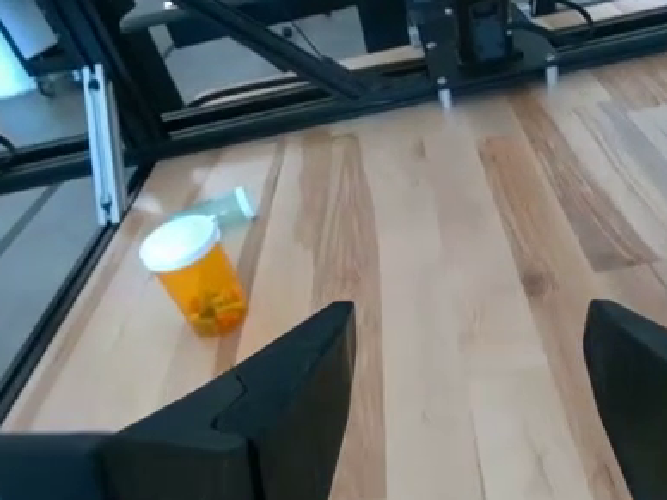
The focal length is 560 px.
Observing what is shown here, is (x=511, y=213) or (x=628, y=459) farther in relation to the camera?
(x=511, y=213)

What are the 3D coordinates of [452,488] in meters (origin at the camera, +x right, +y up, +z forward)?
(0.053, -0.106, 0.245)

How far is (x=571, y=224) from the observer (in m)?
0.352

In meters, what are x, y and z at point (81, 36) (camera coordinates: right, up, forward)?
(-0.225, 0.194, 0.537)

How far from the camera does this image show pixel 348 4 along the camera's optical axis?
88.1cm

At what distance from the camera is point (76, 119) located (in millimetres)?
3342

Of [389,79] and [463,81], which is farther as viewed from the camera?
[389,79]

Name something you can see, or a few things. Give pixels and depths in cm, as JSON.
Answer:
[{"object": "teal bottle", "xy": [234, 207], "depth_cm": 46.2}, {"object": "orange bottle", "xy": [196, 270], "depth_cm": 34.3}]

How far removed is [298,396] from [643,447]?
0.052 m

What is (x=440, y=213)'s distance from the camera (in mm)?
405

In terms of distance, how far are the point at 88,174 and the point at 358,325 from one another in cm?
41.4

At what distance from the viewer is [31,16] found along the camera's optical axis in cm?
355.4

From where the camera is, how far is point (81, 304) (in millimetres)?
442

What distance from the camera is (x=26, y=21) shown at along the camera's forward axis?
3571 mm

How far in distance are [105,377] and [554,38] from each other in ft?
1.663

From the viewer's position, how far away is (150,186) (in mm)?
573

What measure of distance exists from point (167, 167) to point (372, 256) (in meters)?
0.298
